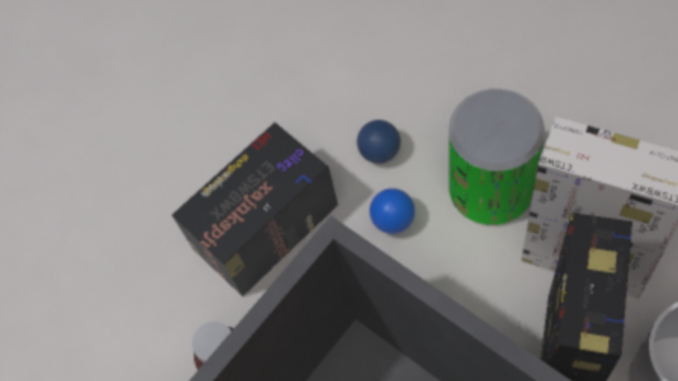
* **estimated depth of the box at pixel column 609, row 189:** 615 mm
* **sensor-to-can at pixel column 494, row 154 distance:** 700 mm
* **range offset the point at column 553, row 82 behind the point at column 459, row 142:** 144 mm
* **the point at column 83, row 275 observed depth:** 814 mm
* **3D dist the point at column 459, row 142 to the point at column 238, row 91:** 265 mm
* **3D dist the box at pixel column 609, row 189 to the can at pixel column 494, row 154:** 109 mm
* **camera depth of the point at column 654, row 213:** 619 mm
* **lens-to-point at column 223, row 297 distance:** 790 mm
